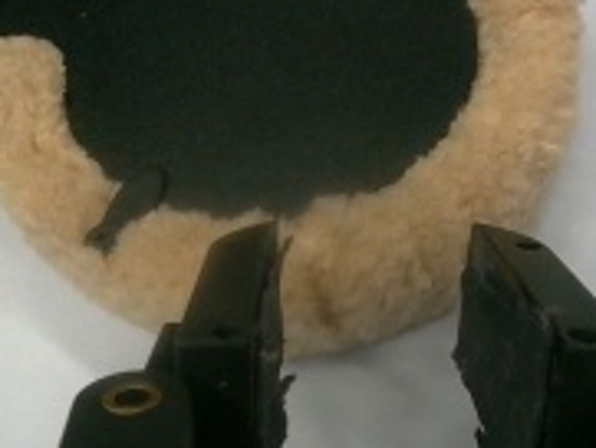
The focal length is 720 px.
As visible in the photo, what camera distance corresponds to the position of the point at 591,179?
163 millimetres

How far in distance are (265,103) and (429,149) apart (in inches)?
1.49

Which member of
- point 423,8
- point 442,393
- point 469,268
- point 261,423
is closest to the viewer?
point 261,423

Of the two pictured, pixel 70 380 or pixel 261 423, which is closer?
pixel 261 423

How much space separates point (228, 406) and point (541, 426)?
0.033 m

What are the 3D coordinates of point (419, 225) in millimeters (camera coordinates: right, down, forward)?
(22, 0, 128)

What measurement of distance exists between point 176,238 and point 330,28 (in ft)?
0.223

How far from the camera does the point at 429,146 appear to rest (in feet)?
0.480

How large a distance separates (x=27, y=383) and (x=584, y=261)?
12.1 cm

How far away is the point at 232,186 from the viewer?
0.484 ft

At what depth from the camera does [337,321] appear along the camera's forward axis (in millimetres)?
127

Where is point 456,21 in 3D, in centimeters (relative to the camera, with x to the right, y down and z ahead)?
(3.6, -4.6, 16.4)

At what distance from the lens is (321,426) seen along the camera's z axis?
0.140m

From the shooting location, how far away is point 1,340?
156 mm

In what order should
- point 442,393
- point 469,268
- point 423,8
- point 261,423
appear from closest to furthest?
point 261,423, point 469,268, point 442,393, point 423,8

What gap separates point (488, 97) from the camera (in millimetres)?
147

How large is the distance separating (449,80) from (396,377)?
2.52 inches

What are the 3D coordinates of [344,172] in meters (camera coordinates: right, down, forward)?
(0.009, -0.010, 0.146)

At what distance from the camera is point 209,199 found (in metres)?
0.146

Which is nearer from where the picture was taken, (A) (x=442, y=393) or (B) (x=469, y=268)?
(B) (x=469, y=268)

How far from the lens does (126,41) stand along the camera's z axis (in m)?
0.171

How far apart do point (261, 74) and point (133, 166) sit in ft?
0.117

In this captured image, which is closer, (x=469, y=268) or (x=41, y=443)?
(x=469, y=268)
